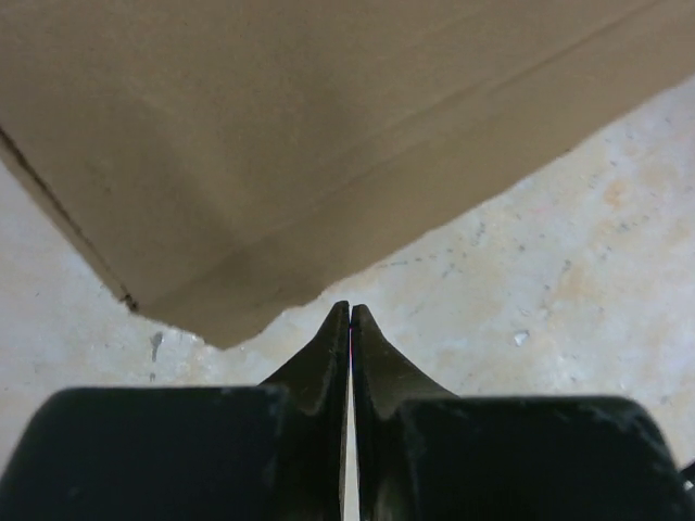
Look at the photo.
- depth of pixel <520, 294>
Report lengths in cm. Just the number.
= 21.1
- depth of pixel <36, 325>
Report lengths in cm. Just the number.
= 17.1
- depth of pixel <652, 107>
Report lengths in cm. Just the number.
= 19.4
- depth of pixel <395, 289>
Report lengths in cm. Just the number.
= 19.7
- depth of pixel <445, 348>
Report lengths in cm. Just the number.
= 21.2
